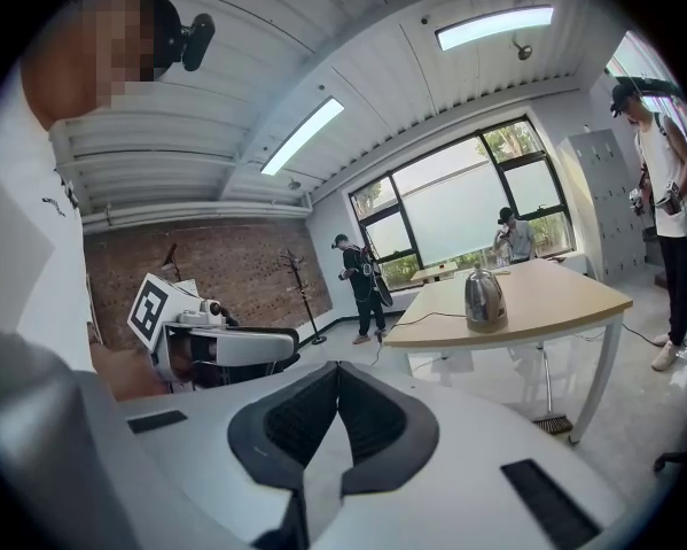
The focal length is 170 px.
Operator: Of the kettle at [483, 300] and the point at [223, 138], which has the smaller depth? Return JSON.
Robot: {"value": "kettle at [483, 300]"}
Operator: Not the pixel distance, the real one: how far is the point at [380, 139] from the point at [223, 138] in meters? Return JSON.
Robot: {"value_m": 2.21}
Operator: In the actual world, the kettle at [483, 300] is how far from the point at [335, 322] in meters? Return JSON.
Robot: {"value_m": 3.51}
